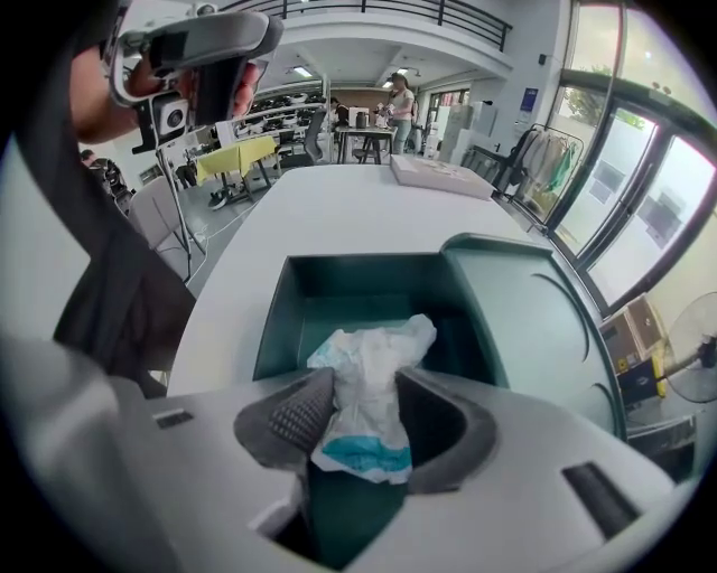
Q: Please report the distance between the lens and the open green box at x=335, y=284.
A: 16.1 centimeters
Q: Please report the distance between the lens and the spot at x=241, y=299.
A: 16.5 centimeters
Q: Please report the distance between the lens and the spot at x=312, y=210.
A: 28.2 centimeters
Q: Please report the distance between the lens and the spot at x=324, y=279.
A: 15.5 centimeters
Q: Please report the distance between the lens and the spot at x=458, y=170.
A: 40.8 centimeters
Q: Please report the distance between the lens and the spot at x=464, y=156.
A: 280.6 centimeters
